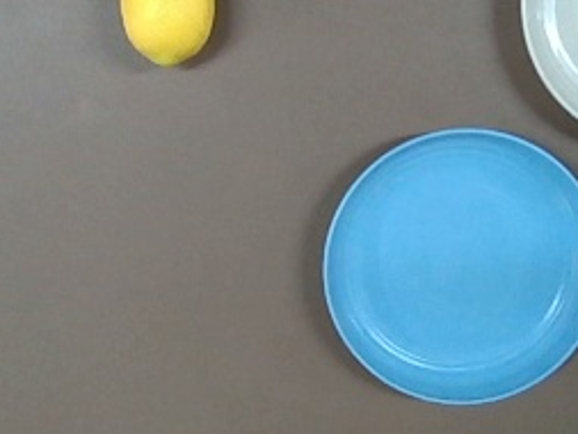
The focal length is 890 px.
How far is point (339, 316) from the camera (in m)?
0.630
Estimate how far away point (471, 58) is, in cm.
62.9
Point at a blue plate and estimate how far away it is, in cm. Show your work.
Location: (462, 250)
Edges: (464, 129), (464, 403)
Apparent span = 403 − 129 = 274 px
Actual span ≈ 19.8 cm
Distance from the camera = focal length × actual span / apparent span = 890 × 19.8 / 274 = 64.3 cm
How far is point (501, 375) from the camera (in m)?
0.640
